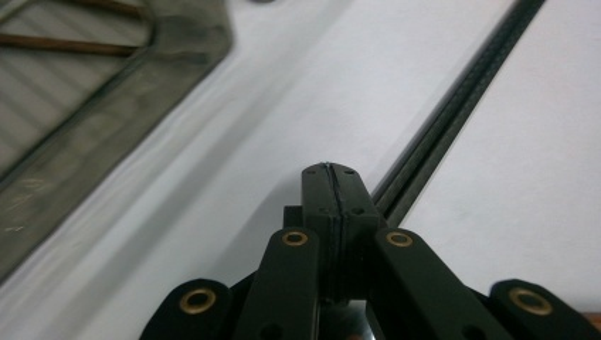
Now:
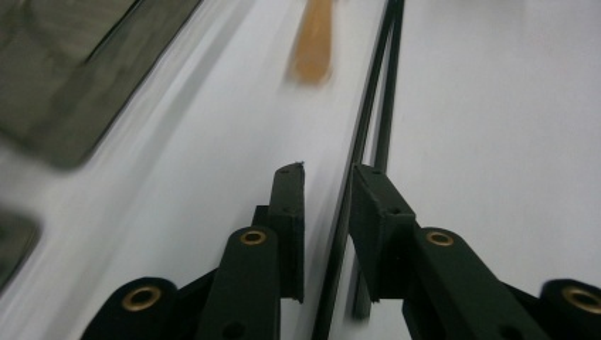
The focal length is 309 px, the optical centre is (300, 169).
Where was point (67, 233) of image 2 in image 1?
[255, 51]
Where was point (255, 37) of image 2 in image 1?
out of view
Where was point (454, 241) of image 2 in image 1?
on the gripper
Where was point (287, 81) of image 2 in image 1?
out of view
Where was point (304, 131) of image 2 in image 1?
[492, 20]
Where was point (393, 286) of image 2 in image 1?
on the gripper
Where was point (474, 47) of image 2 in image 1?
out of view
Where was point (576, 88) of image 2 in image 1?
out of view
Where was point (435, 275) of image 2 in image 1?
on the gripper
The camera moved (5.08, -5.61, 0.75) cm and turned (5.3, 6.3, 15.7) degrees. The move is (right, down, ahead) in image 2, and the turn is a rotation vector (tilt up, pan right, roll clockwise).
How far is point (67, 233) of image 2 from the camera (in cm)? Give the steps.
Same point in image 1: (255, 51)
Lens distortion: small
Corrected for the turn = (255, 51) rotated by (-5.3, -6.3, -15.7) degrees = (195, 101)
Shift in y = 101 - 233 = -132 px
Pixels from centre = 101 - 169 = -68 px
Depth = (focal length * move down - pixels from centre * move ahead) / shift = (309 * (-5.61) - (-68) * 0.75) / (-132) = (-1733.49 - (-51)) / (-132) = -1682.49 / (-132) = 12.7 cm
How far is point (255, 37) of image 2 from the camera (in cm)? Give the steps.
Same point in image 1: out of view, so can't triangulate
Depth: about 17.4 cm
